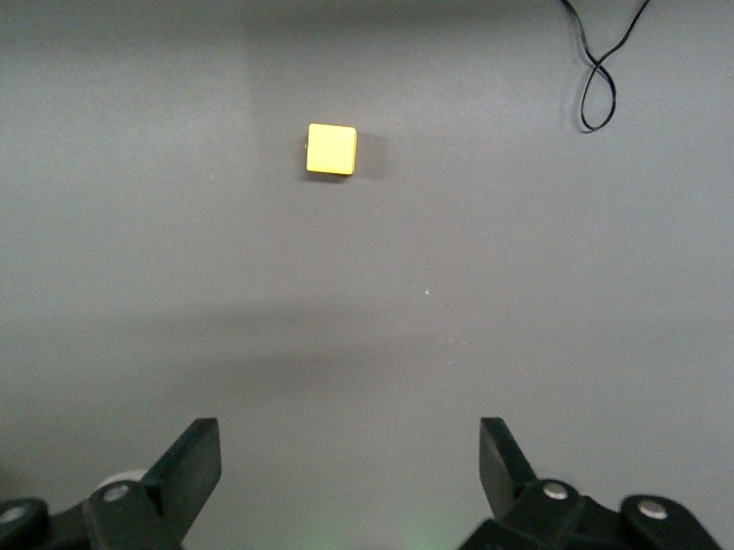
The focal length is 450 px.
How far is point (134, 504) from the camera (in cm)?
10.2
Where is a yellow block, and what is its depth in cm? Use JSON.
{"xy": [333, 143], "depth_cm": 48.5}
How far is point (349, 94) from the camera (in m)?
0.515
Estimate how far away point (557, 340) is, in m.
0.583
